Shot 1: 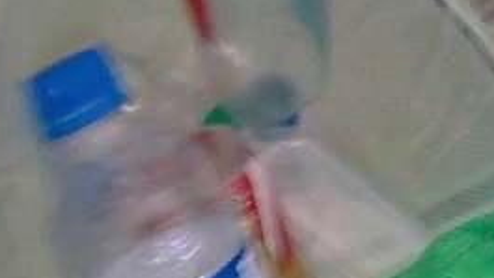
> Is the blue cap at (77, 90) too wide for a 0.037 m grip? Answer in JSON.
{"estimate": false}
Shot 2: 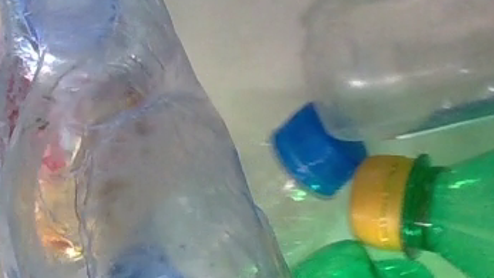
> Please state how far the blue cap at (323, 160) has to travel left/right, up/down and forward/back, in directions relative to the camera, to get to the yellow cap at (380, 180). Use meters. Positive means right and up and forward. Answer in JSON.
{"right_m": 0.013, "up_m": -0.006, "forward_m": -0.018}
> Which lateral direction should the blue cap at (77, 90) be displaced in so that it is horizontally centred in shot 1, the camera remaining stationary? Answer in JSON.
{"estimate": "right"}
